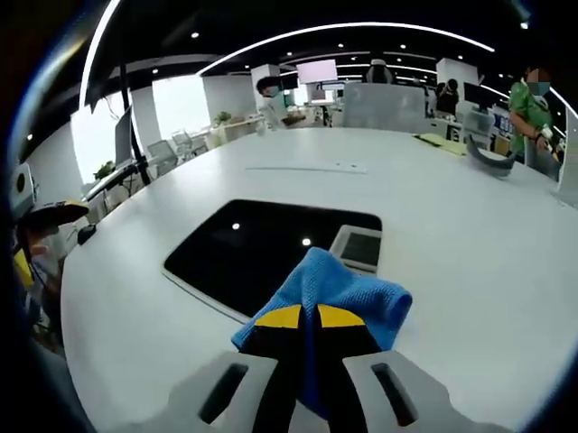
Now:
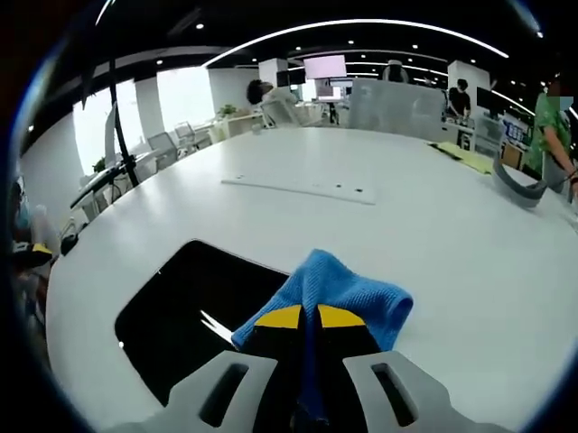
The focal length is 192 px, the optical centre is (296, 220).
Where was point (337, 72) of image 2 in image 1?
[329, 76]
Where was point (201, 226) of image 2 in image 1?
[233, 196]
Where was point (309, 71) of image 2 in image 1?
[302, 76]
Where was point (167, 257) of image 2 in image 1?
[207, 217]
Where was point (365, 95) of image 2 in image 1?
[355, 96]
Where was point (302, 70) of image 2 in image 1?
[295, 75]
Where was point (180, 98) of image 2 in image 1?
[175, 107]
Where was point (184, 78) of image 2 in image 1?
[179, 87]
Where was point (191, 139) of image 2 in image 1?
[189, 146]
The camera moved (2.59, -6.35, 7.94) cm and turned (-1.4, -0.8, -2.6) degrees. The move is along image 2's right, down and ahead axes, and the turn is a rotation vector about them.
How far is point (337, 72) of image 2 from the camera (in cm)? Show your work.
In image 1: (329, 76)
Lens distortion: too large to triangulate
Estimated depth ~ 210.7 cm
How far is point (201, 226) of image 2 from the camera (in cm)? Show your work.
In image 1: (233, 196)
Lens distortion: too large to triangulate
Estimated depth ~ 24.0 cm
